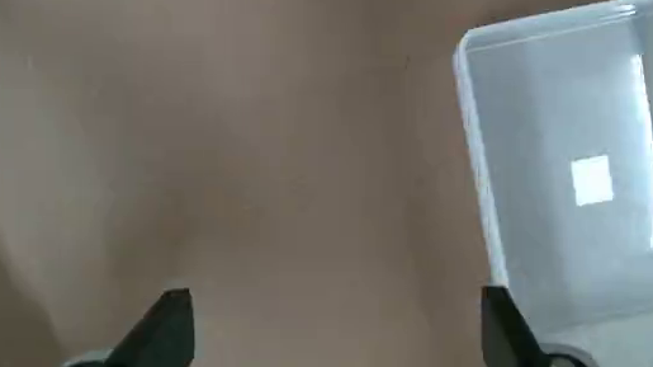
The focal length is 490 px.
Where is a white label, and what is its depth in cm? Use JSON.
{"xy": [591, 179], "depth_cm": 47.6}
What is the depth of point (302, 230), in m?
0.489
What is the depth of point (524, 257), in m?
0.486
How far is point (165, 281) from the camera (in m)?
0.497
